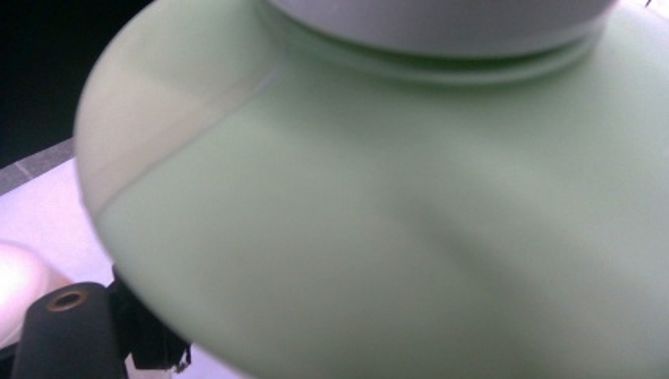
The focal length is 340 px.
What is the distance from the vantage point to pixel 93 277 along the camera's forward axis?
317mm

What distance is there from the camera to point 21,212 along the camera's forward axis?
361mm

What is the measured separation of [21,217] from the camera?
35.7 centimetres

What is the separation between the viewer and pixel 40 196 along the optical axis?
0.375 m
